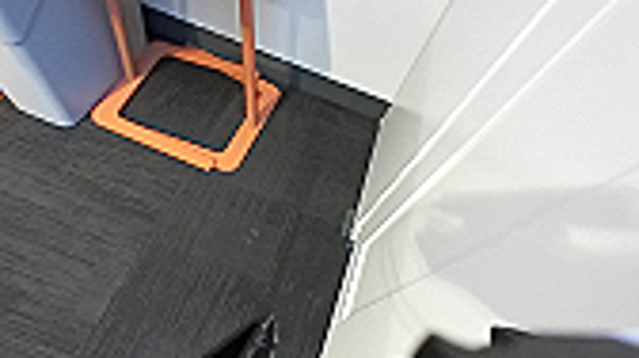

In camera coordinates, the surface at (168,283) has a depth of 89.3 centimetres.
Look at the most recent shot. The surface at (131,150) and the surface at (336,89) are 75.8 centimetres apart.
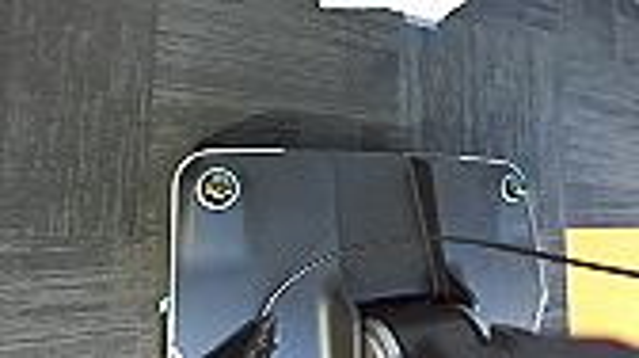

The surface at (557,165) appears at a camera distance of 115.9 centimetres.
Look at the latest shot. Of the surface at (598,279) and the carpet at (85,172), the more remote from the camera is the surface at (598,279).
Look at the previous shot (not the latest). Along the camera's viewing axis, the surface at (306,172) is 118.0 centimetres out.
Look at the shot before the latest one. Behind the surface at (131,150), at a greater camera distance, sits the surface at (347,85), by 23.1 centimetres.
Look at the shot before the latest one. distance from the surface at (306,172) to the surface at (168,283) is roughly 54.6 centimetres
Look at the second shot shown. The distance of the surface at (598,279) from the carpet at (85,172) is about 146.7 centimetres.
